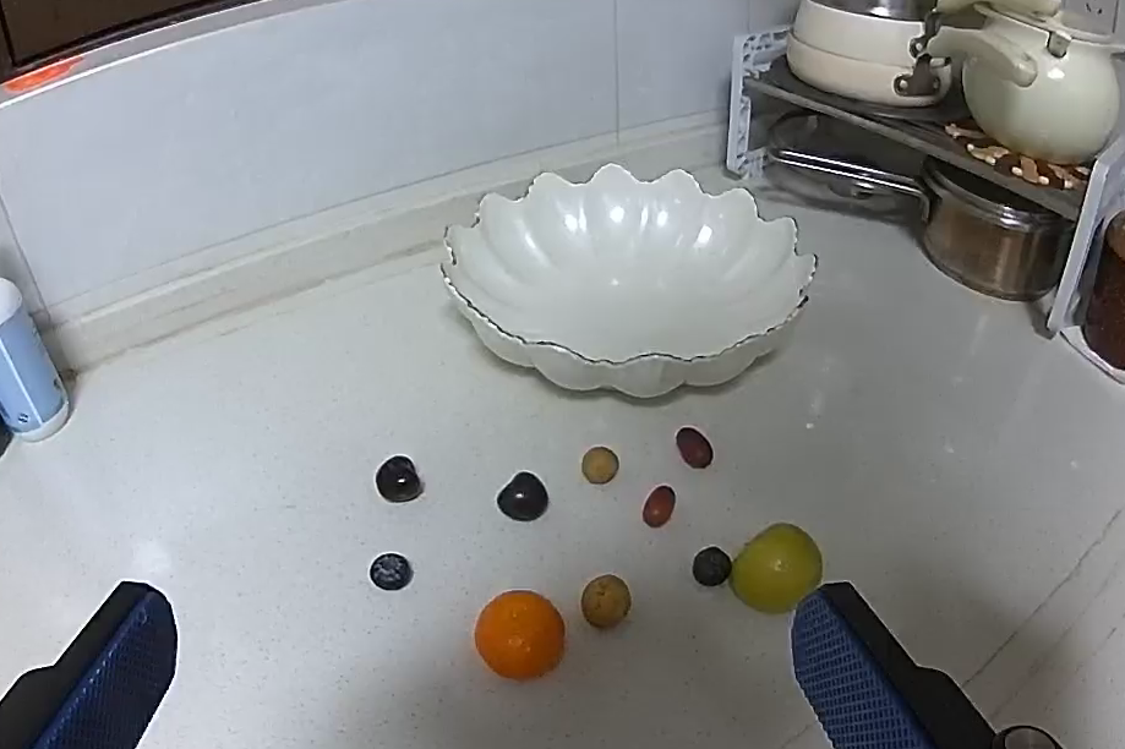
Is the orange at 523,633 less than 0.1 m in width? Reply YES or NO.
YES
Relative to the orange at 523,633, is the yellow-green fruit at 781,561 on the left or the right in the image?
right
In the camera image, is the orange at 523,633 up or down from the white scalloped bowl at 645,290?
down
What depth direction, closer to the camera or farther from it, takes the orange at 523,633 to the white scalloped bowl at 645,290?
farther
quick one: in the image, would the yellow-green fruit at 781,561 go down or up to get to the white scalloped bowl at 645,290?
up
